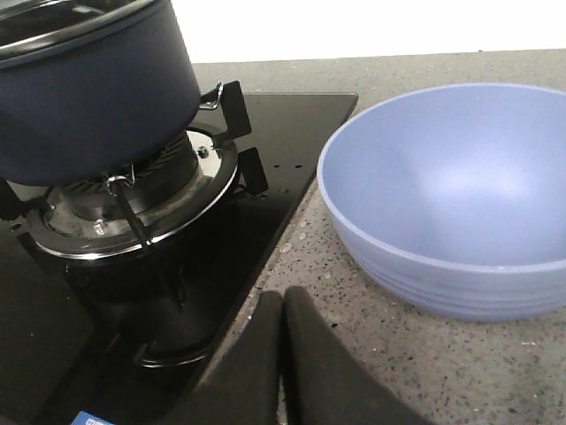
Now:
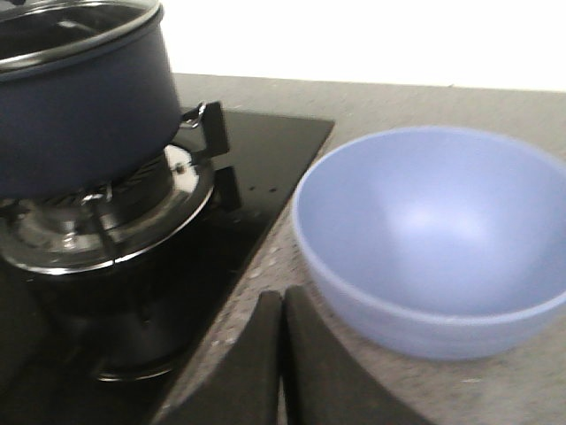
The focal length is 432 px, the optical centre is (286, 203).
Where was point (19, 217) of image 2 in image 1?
[51, 207]
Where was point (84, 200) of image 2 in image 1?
[107, 184]
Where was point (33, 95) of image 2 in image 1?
[51, 75]
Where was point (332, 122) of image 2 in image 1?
[355, 97]
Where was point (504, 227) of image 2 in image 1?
[549, 182]
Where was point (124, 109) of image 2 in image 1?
[143, 87]
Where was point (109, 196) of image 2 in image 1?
[132, 179]
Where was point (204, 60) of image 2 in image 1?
[222, 48]
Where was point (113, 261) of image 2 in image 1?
[143, 244]
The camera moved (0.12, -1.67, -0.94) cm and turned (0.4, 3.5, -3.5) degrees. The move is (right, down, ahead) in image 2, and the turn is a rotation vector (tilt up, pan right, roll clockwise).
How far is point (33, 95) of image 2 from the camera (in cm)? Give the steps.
In image 1: (51, 75)
Lens distortion: small
With the camera's turn undone = (51, 75) rotated by (-0.4, -3.5, 3.5) degrees = (25, 58)
Shift in y = 58 - 95 = -37 px
Pixels from centre = 58 - 203 = -145 px
Depth = (focal length * move down - pixels from centre * move ahead) / shift = (432 * (-1.67) - (-145) * (-0.94)) / (-37) = (-721.44 - 136.3) / (-37) = -857.74 / (-37) = 23.2 cm
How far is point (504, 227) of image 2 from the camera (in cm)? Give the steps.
In image 1: (549, 182)
Lens distortion: small
With the camera's turn undone = (549, 182) rotated by (-0.4, -3.5, 3.5) degrees = (515, 200)
Shift in y = 200 - 227 = -27 px
Pixels from centre = 200 - 203 = -3 px
Depth = (focal length * move down - pixels from centre * move ahead) / shift = (432 * (-1.67) - (-3) * (-0.94)) / (-27) = (-721.44 - 2.82) / (-27) = -724.26 / (-27) = 26.8 cm
